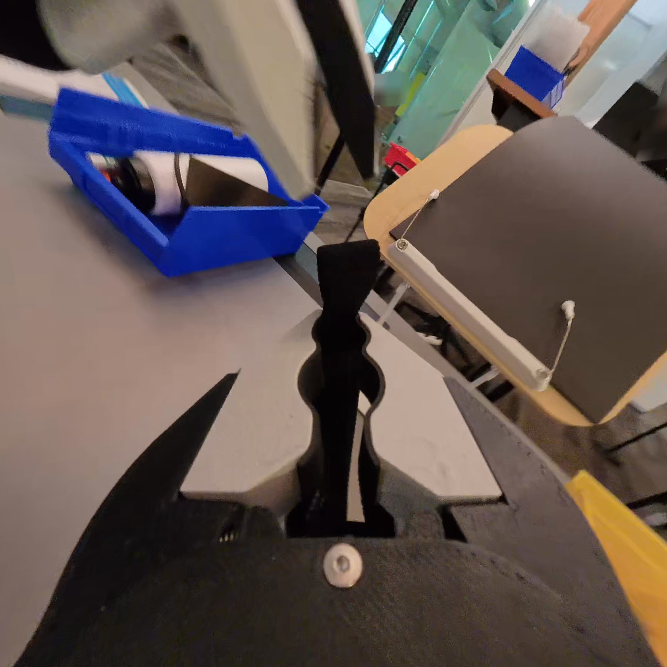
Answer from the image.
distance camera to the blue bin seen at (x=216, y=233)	390 mm
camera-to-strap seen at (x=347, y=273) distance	112 mm
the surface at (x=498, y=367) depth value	323 mm
